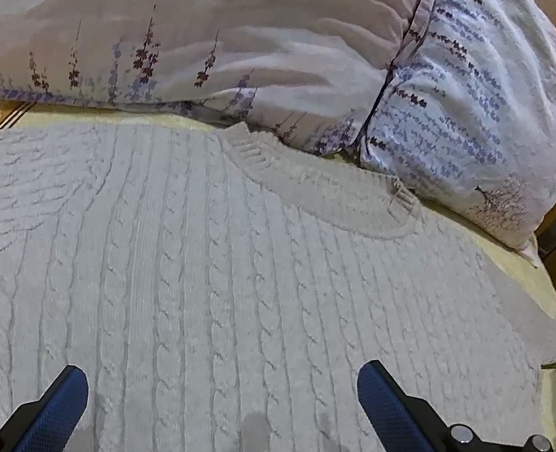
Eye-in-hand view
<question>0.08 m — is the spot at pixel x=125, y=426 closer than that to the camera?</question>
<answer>nope</answer>
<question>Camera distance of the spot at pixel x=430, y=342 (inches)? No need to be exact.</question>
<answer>approx. 9 in</answer>
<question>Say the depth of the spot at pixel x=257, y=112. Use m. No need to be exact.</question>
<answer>approx. 0.29 m</answer>
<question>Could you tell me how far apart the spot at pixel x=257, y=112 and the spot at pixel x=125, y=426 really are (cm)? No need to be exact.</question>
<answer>approx. 26 cm</answer>
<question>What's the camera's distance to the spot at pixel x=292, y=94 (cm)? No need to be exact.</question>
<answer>approx. 28 cm</answer>
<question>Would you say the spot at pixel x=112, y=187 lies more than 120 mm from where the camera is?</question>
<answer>yep</answer>
